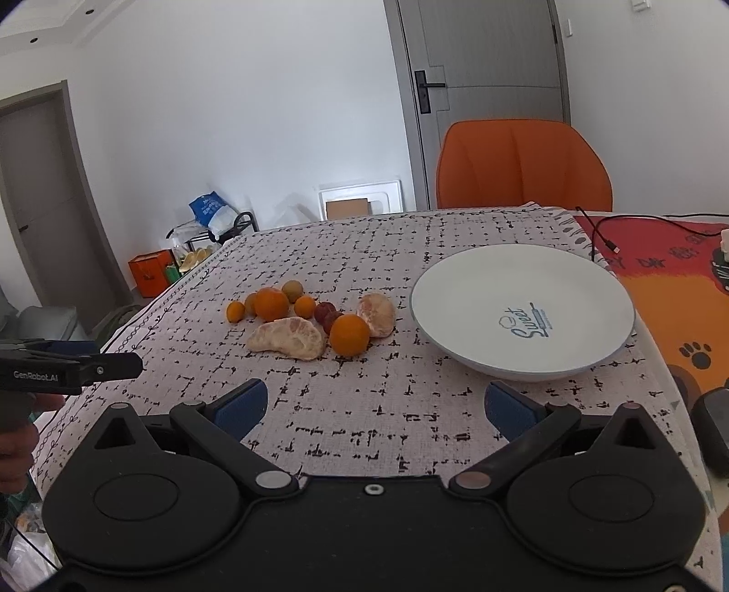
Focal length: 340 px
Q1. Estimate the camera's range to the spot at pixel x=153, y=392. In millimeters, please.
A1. 295

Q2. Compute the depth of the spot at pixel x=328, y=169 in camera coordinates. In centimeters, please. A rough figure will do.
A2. 180

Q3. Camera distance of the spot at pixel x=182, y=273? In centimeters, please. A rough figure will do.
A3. 203

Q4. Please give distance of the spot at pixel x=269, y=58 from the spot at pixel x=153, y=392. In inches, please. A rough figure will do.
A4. 75

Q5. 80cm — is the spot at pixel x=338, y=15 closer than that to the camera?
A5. No

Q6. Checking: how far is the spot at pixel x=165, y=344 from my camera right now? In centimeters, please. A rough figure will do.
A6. 37

